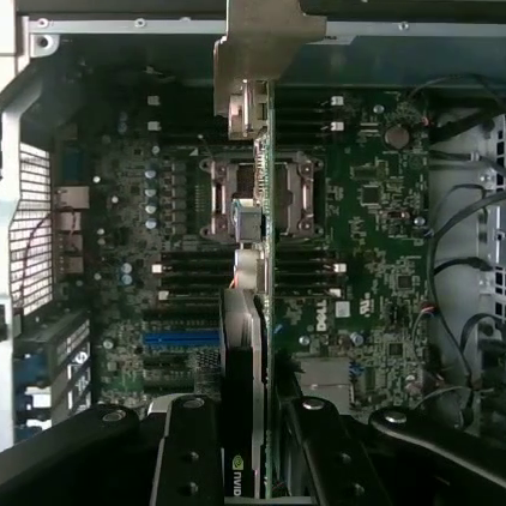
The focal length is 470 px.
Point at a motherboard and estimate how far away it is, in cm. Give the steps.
Position in the image: (154, 175)
Edges: (61, 243), (423, 255)
Size in pixels = √((423 - 61)² + (255 - 243)²) = 362 px
True size ≈ 30.1 cm
Depth = focal length × true size / size in pixels = 470 × 30.1 / 362 = 39.1 cm
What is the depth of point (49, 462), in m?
0.082
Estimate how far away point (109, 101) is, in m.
0.389
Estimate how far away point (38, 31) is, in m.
0.241
